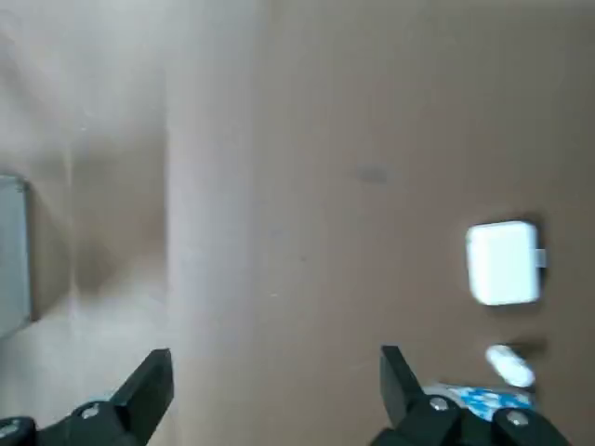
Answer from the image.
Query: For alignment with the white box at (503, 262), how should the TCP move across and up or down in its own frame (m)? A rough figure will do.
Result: 0.27 m to the right, 0.03 m down
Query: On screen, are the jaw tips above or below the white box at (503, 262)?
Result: below
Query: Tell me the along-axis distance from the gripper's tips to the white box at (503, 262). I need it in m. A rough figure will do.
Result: 0.31 m
